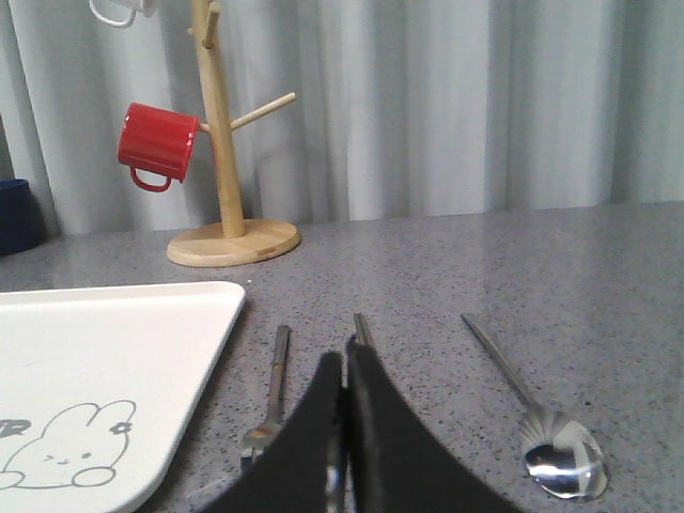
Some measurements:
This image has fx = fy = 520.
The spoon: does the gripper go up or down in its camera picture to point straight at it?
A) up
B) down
B)
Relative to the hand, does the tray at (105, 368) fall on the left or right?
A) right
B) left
B)
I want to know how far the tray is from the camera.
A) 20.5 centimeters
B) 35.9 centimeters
B)
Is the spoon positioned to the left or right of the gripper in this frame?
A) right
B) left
A)
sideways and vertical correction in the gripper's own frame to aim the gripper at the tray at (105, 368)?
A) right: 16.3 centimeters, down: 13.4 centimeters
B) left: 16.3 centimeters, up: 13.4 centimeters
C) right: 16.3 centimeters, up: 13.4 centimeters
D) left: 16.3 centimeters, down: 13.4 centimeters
D)
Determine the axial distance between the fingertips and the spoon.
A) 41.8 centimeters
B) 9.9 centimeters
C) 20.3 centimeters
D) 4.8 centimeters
B)
